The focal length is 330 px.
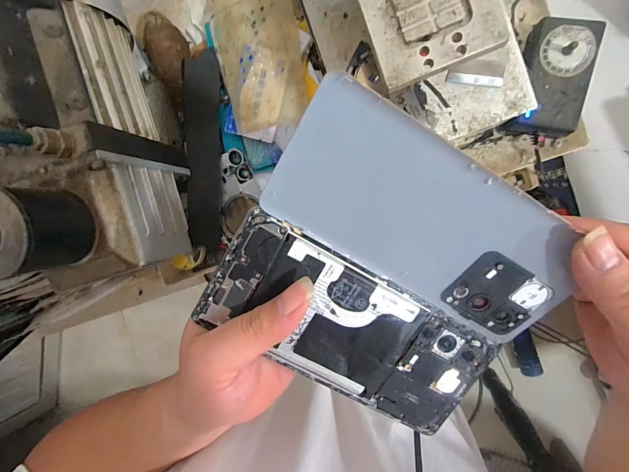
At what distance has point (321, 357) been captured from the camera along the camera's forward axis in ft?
0.611

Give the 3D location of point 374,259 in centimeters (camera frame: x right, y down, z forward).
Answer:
(3.1, 1.2, 17.0)

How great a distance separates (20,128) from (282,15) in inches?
9.31

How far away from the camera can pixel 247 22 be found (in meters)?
0.320

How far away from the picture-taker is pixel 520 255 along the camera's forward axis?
16.4 centimetres

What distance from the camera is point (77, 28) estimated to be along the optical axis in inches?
10.23

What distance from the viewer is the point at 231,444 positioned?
25.0cm

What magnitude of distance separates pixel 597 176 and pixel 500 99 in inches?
26.65

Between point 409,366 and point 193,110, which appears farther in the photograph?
point 193,110

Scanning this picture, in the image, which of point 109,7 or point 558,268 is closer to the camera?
point 558,268

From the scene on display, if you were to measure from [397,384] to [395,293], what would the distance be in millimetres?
58

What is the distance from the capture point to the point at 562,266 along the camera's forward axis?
162 mm

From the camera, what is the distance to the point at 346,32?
0.259 meters

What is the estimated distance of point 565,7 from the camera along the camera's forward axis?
70.2 centimetres

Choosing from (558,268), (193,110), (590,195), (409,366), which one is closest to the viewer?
(558,268)

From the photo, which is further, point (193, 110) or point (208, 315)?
point (193, 110)

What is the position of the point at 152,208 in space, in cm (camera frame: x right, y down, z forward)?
(-13.7, -2.3, 27.5)

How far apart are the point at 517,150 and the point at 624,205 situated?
0.614 meters

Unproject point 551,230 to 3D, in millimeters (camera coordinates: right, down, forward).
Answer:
(112, -3, 155)

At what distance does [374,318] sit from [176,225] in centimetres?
20.8

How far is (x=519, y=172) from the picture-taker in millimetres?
378

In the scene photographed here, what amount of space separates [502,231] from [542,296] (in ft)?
0.153

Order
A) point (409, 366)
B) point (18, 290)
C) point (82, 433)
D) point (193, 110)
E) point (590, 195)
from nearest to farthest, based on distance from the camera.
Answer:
point (409, 366)
point (82, 433)
point (193, 110)
point (18, 290)
point (590, 195)
